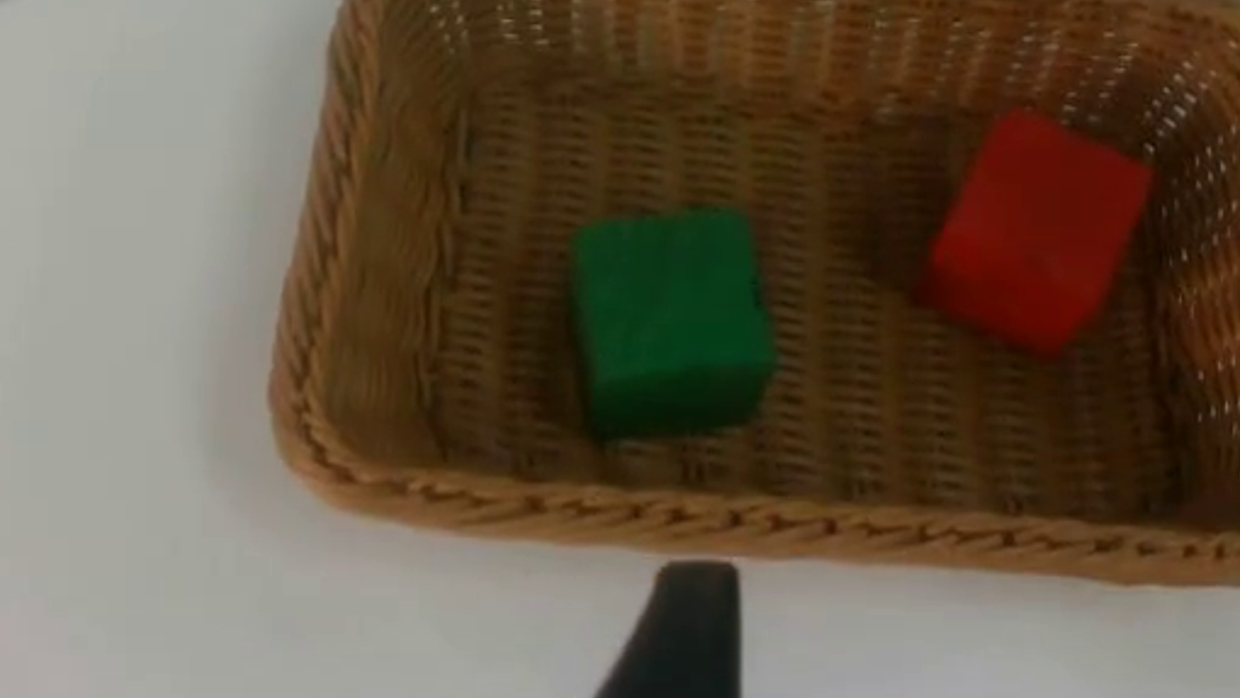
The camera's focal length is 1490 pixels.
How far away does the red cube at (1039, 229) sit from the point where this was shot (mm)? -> Around 428 millimeters
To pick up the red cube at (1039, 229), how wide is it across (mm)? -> Around 50 millimeters
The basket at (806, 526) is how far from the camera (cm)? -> Around 37.9 centimeters
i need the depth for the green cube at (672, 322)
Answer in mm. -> Around 402 millimeters
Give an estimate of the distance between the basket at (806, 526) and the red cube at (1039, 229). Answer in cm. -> Around 11.4 centimeters
